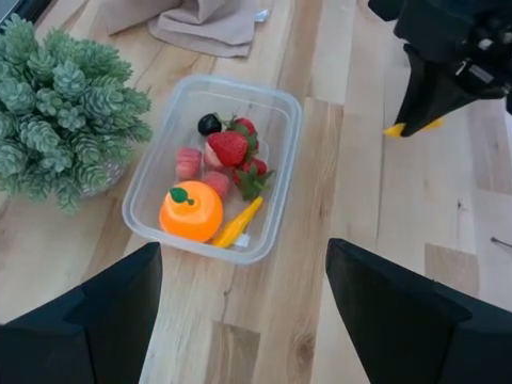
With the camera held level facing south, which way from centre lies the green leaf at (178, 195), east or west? east
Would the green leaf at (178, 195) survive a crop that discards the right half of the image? yes
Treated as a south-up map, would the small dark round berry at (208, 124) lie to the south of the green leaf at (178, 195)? yes
